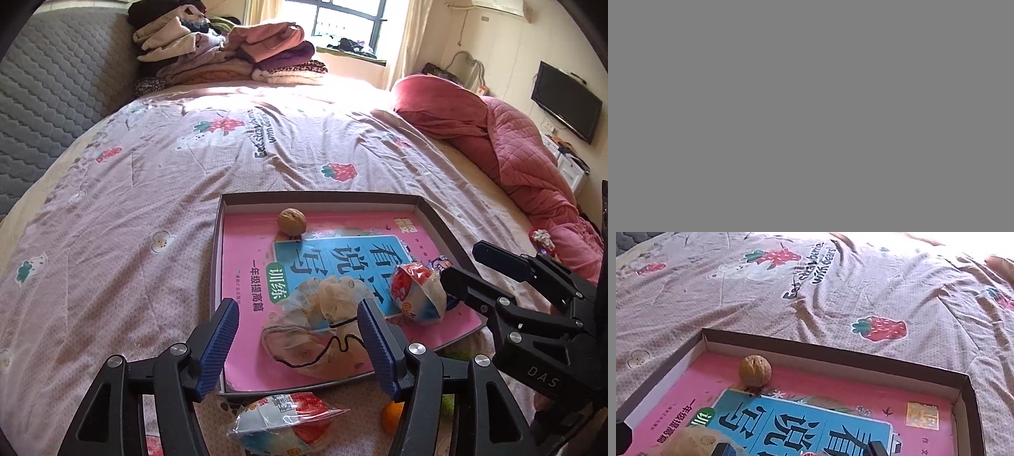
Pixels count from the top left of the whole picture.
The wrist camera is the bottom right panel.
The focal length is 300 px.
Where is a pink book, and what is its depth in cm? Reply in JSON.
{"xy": [707, 382], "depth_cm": 30.9}
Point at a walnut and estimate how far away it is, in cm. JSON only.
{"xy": [755, 370], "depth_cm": 29.2}
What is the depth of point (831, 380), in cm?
30.7
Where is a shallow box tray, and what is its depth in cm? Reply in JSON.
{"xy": [970, 407], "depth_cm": 24.5}
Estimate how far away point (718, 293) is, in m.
0.462
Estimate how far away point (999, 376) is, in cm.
30.9
